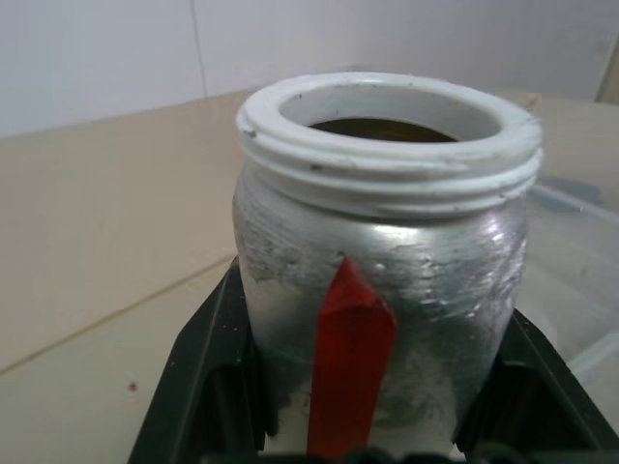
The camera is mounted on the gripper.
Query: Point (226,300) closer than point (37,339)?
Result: Yes.
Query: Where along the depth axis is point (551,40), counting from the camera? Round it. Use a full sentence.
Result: The distance between the lens and point (551,40) is 80 cm.
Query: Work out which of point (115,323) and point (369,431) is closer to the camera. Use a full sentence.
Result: Looking at point (115,323) and point (369,431), the camera sits closer to point (369,431).
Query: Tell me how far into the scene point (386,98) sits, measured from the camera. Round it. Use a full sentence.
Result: From where the picture was taken, point (386,98) is about 7 cm away.
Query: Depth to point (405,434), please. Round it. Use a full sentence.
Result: The range from the camera to point (405,434) is 6 cm.
